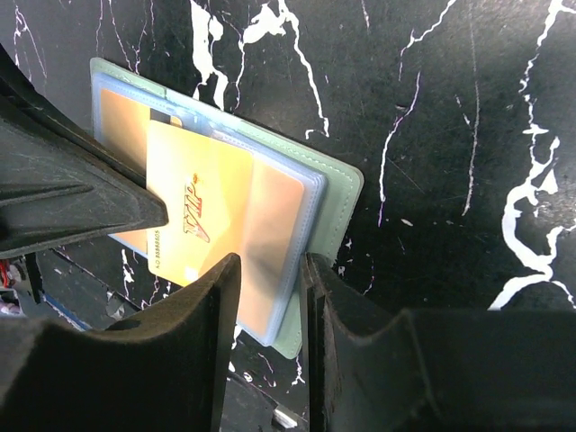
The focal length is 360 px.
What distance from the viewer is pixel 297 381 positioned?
7.43 inches

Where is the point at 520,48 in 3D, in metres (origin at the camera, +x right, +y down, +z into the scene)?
(0.063, -0.046, 0.095)

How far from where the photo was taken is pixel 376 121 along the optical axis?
0.398ft

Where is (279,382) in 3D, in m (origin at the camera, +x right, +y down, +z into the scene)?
(-0.005, 0.091, 0.197)

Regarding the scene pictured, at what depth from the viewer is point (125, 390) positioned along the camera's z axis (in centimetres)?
4.5

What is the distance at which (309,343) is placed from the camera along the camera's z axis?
0.103m

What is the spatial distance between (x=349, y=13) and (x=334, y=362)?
0.106 meters

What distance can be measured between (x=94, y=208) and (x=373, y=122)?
0.126 metres

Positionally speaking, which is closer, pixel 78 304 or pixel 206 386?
pixel 206 386

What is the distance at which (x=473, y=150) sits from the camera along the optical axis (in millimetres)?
109

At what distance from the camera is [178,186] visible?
0.533ft

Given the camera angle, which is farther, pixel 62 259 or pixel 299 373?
pixel 62 259

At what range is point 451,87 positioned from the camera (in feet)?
0.348

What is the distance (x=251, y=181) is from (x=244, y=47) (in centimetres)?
5.3

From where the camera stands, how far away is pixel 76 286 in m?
0.307

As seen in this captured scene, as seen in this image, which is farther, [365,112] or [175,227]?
[175,227]

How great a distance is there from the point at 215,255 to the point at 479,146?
0.119m

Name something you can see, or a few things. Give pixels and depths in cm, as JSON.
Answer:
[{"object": "gold credit card", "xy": [193, 211], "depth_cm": 16.4}]
